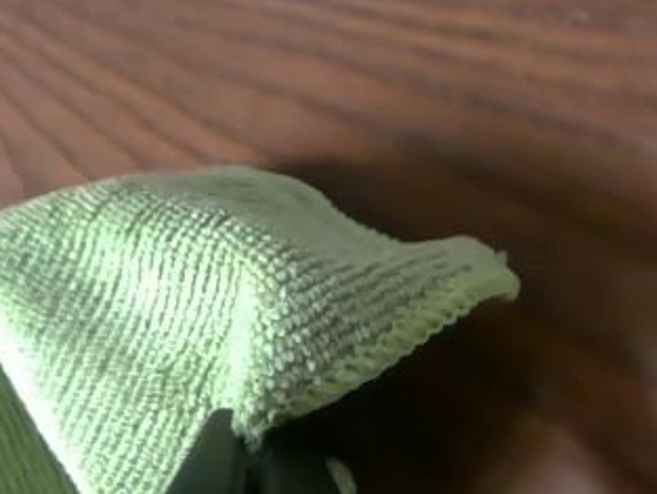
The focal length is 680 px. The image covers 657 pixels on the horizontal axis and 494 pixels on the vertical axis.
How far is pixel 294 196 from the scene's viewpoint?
0.142 m

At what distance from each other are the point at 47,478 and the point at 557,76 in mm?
124

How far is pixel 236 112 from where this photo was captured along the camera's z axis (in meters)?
0.186

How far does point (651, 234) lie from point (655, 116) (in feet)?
0.069

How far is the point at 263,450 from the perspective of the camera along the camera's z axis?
79 millimetres

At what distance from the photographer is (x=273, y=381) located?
88 mm

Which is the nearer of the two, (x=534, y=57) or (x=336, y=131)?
(x=534, y=57)

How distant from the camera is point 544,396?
123 millimetres

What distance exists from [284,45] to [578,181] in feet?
0.288

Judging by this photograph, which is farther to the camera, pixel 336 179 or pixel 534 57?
pixel 336 179

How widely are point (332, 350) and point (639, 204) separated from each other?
0.208 feet

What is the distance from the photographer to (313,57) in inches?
6.82

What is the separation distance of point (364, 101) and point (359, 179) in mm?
19

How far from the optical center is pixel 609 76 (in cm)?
12.9

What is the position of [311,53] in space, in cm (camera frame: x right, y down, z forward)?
(-0.5, -5.0, 17.4)

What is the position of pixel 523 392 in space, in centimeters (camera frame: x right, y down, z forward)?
(3.4, 2.5, 12.6)

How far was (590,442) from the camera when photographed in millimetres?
118

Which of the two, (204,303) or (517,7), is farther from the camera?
(517,7)

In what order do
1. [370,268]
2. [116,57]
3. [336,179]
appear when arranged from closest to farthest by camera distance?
[370,268] → [336,179] → [116,57]

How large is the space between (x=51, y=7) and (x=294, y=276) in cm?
22.7

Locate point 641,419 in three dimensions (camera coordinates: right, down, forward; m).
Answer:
(0.049, 0.027, 0.114)

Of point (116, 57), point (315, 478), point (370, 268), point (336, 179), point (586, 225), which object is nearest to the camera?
point (315, 478)

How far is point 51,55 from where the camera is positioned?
0.844 ft
